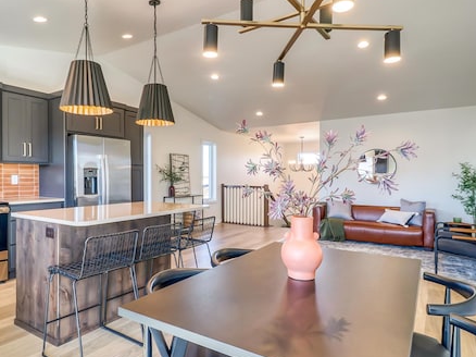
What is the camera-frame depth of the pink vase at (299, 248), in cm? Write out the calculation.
Opposite edges: (302, 216), (301, 281)
Physical size across the line of sight ≈ 29.2 cm
Size in the image = √((302 - 301)² + (281 - 216)²) = 65 px
Focal length ≈ 340 px
Distance from the camera = focal length · physical size / size in the image = 340 · 29.2 / 65 = 152.7 cm
